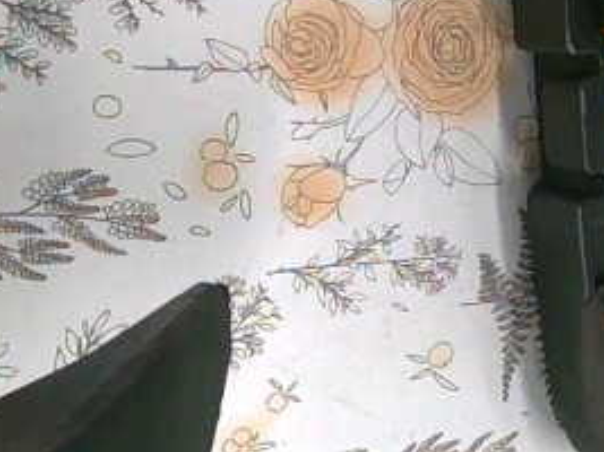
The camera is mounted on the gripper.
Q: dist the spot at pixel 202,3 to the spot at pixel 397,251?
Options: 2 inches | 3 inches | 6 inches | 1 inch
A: 3 inches
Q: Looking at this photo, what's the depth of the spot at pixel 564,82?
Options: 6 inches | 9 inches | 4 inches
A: 9 inches
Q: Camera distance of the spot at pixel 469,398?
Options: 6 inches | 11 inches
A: 11 inches
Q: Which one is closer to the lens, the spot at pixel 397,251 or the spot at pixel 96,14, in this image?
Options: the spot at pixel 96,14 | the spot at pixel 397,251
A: the spot at pixel 96,14
